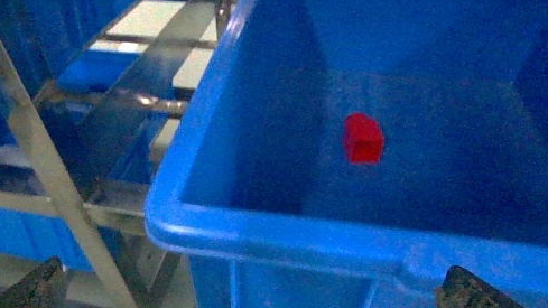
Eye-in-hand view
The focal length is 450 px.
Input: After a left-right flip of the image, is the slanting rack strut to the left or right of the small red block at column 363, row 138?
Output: Right.
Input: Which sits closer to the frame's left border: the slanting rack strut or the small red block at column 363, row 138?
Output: The slanting rack strut.
